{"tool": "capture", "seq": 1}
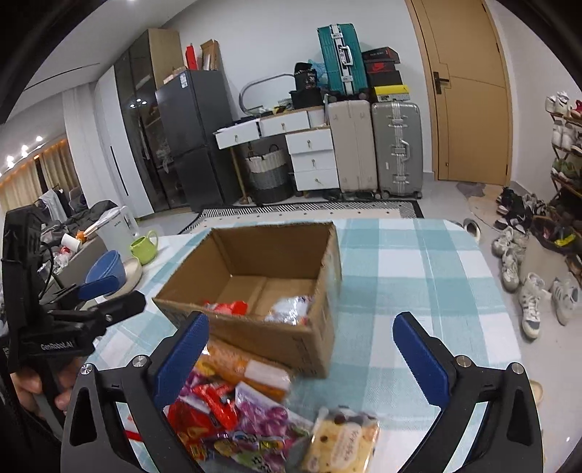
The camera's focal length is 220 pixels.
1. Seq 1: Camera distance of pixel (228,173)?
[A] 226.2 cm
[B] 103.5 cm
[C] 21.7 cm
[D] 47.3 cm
A
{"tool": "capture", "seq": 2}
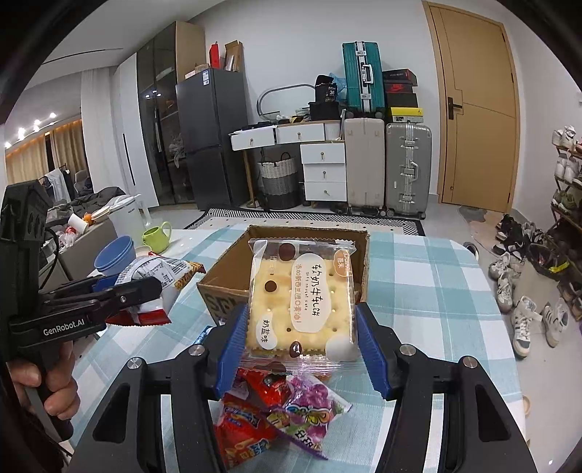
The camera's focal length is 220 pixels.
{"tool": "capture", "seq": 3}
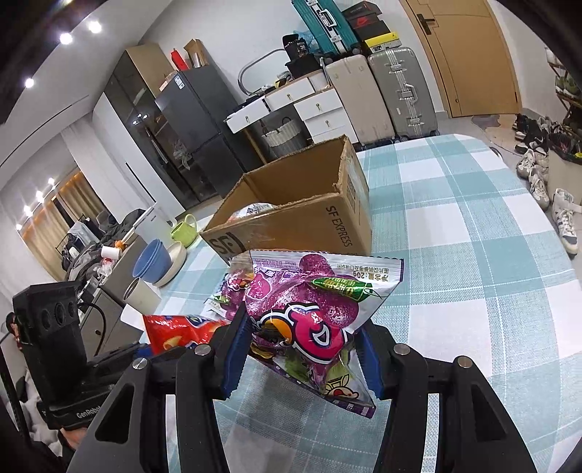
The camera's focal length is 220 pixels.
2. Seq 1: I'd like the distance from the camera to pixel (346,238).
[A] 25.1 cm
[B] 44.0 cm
B
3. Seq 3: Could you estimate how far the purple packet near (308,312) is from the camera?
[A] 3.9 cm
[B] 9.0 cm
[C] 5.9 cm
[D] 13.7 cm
B
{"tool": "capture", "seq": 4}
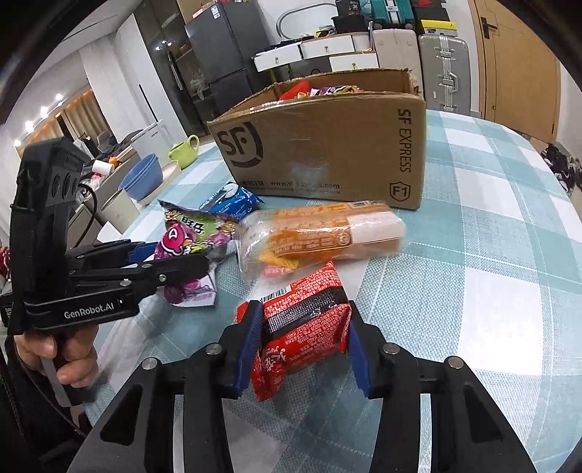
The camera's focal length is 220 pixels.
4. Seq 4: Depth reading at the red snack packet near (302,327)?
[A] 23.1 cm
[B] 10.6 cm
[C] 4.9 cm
B
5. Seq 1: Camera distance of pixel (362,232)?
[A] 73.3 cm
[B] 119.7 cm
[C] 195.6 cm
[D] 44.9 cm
D
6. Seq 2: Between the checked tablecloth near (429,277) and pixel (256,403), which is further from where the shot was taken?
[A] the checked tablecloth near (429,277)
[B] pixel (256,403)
A
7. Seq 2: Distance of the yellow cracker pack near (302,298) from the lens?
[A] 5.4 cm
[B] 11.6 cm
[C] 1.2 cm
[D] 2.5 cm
B
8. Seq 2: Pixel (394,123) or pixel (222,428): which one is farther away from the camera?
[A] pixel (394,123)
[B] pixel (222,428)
A
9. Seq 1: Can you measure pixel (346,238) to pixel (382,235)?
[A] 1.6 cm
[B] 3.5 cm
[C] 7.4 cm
C
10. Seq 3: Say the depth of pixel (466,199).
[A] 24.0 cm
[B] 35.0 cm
A
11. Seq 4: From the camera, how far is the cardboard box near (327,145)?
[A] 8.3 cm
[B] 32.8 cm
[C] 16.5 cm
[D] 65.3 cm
C
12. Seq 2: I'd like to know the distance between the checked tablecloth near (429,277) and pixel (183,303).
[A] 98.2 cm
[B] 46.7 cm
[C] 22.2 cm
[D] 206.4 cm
B
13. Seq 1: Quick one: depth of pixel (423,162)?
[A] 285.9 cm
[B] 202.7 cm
B
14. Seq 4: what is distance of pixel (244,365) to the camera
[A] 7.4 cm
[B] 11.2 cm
A
